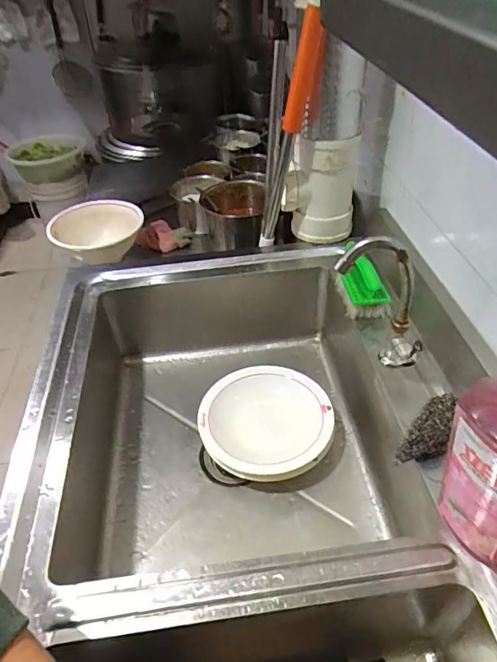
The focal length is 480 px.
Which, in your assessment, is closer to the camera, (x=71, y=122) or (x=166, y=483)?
(x=166, y=483)

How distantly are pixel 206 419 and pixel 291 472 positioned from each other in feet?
0.522

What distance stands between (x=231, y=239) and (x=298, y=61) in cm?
42.6

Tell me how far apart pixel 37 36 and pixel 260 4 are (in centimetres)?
106.6

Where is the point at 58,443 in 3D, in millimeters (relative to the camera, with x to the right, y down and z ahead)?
(-239, 142, 609)

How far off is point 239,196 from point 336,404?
1.699 ft

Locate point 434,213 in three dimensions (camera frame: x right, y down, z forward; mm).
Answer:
(328, -207, 853)

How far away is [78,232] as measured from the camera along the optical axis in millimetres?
1114

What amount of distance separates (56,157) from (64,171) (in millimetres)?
74

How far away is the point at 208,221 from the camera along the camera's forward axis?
1033 mm

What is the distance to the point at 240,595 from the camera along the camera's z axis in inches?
18.07

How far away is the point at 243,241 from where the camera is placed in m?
1.062

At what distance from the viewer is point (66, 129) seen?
94.20 inches

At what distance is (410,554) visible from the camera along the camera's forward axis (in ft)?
1.574

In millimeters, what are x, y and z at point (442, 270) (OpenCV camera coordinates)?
(382, -119, 951)

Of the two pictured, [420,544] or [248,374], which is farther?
[248,374]

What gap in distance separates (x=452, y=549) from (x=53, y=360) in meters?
0.562

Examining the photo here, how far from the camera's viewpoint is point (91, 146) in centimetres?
240.4

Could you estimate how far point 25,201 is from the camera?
2604 millimetres

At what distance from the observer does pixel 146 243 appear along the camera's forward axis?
1107 millimetres

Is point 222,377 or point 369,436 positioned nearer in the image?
point 369,436

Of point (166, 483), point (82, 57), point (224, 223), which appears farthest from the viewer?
point (82, 57)

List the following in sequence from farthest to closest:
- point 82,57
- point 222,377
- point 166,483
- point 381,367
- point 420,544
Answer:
point 82,57 > point 222,377 > point 166,483 > point 381,367 > point 420,544
